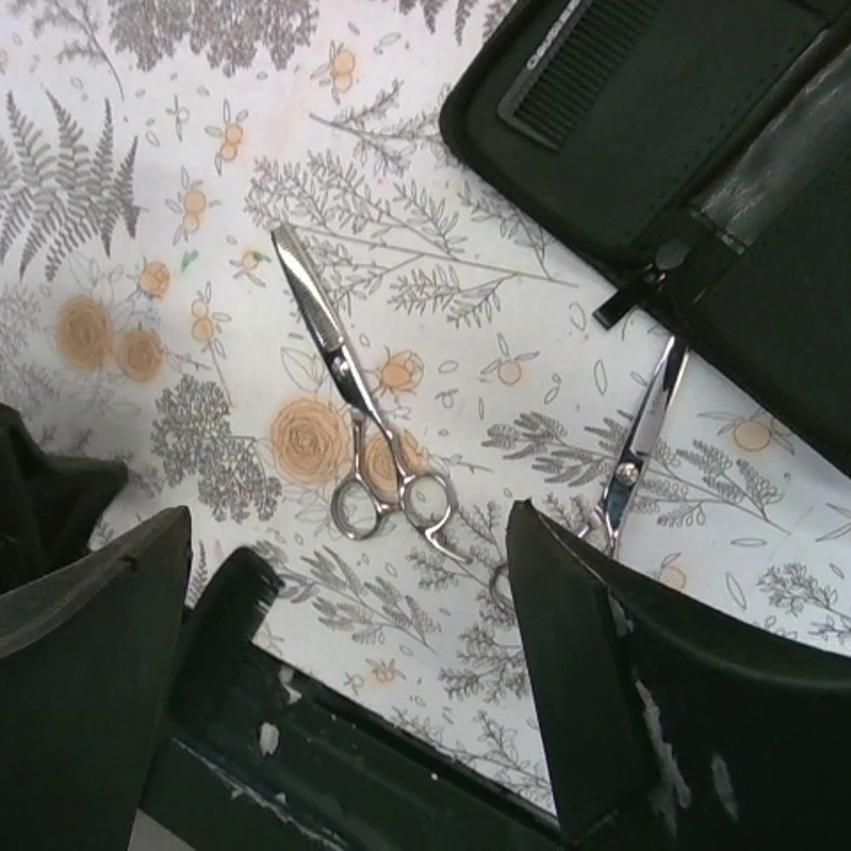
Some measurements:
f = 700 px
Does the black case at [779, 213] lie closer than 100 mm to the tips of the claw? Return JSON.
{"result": false}
